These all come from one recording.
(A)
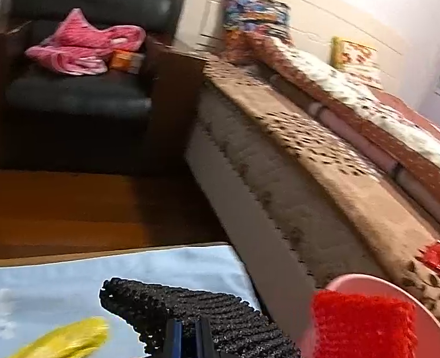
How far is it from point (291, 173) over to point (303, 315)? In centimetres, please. 33.8 centimeters
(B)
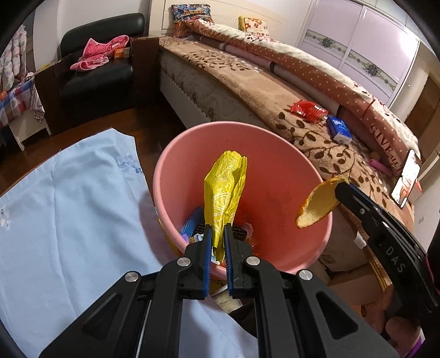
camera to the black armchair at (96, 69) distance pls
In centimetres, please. 71.1 centimeters
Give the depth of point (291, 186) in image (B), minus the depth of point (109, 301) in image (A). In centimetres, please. 11.0 centimeters
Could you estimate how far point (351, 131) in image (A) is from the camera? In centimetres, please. 102.4 centimeters
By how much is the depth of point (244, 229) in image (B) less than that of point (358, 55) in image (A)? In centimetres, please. 170.8 centimeters
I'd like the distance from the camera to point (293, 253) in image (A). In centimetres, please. 81.8 centimeters
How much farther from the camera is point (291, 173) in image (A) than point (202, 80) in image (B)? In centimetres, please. 28.0 centimeters
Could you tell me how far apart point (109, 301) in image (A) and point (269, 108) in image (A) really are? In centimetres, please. 100.2 centimeters
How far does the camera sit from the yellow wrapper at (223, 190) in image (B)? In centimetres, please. 13.2 centimeters
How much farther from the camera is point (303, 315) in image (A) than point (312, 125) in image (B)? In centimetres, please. 40.4 centimeters
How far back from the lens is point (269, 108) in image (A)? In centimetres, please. 109.2 centimeters
